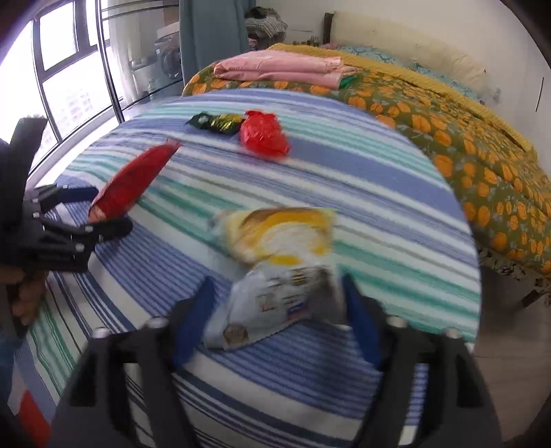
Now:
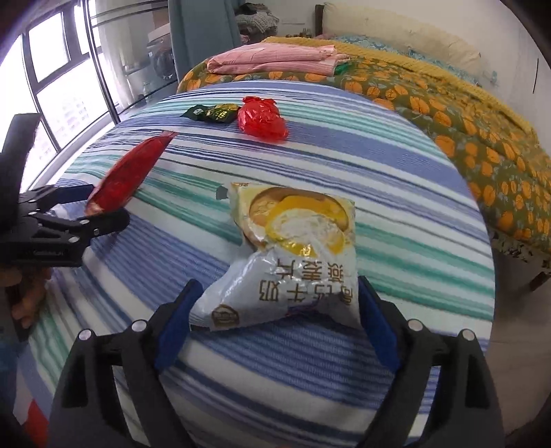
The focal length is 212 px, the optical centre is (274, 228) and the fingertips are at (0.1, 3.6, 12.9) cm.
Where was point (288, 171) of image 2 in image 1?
[287, 188]
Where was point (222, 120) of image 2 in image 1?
[225, 131]
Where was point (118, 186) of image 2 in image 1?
[123, 193]
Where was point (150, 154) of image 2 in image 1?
[155, 163]
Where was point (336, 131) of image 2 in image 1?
[337, 149]
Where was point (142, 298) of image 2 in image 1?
[143, 306]
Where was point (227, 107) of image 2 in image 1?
[231, 118]
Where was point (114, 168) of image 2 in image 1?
[119, 174]
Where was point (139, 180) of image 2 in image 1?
[143, 188]
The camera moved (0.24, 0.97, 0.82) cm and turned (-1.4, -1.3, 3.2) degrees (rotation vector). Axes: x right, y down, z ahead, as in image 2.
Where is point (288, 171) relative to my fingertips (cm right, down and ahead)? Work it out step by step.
In image 1: (287, 188)
Lens distortion: too large to triangulate
Depth ≈ 18.4 cm
Right of the camera ≈ 1.2 cm
Down from the camera ≈ -5.1 cm
From the fingertips = (right, down, depth) - fingertips = (1.2, -5.1, 18.4) - (0.1, 3.6, 12.9) = (1.1, -8.7, 5.5) cm
Between the fingers? no
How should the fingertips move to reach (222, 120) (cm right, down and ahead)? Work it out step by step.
In image 1: (225, 131)
Lens distortion: too large to triangulate
Depth ≈ 24.7 cm
Right of the camera ≈ -6.9 cm
Down from the camera ≈ -14.3 cm
From the fingertips = (right, down, depth) - fingertips = (-6.9, -14.3, 24.7) - (0.1, 3.6, 12.9) = (-7.0, -17.9, 11.8) cm
Between the fingers? no
